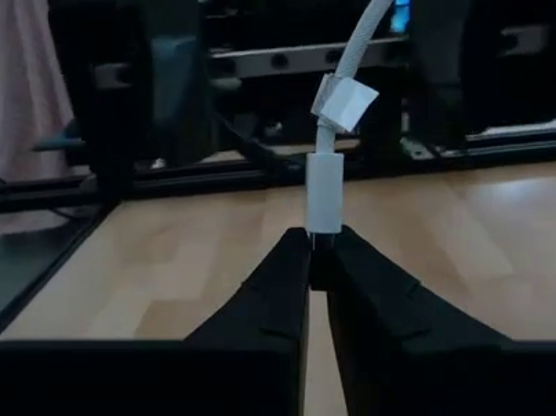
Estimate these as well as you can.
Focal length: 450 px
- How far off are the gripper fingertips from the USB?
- 1.8 centimeters
